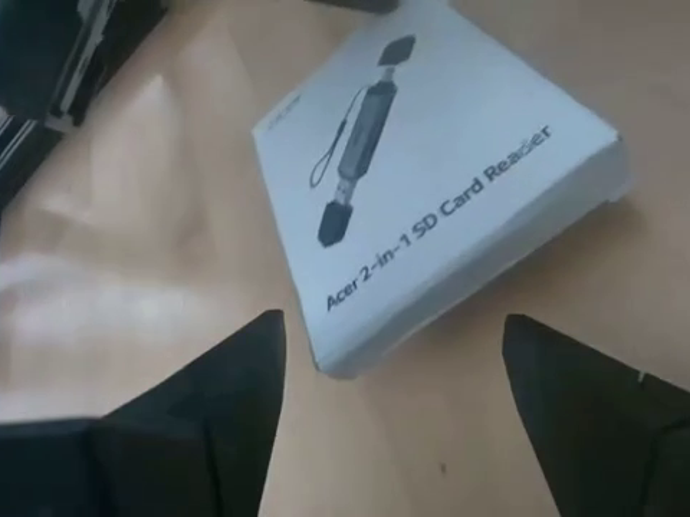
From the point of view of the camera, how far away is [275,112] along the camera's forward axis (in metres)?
0.182

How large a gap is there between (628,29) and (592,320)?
0.080m

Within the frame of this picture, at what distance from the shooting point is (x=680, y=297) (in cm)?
9.6

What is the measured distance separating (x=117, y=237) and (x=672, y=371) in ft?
0.868

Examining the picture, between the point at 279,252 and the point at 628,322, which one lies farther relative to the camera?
the point at 279,252

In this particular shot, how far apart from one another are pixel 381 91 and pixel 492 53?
36mm

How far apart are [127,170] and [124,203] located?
0.080 ft

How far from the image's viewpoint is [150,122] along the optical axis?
0.952 feet

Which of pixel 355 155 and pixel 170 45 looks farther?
pixel 170 45

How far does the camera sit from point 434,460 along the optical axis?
118 mm

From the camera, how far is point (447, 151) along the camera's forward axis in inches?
4.67

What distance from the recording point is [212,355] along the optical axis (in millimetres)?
76

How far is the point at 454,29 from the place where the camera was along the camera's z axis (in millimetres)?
138

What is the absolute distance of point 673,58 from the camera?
111 mm

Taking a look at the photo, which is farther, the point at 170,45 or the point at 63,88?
the point at 170,45

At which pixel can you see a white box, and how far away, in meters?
(430, 171), 0.119 meters

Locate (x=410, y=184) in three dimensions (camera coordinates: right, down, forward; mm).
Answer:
(17, -19, 122)

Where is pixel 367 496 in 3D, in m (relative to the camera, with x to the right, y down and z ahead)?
(0.006, 0.065, 0.126)
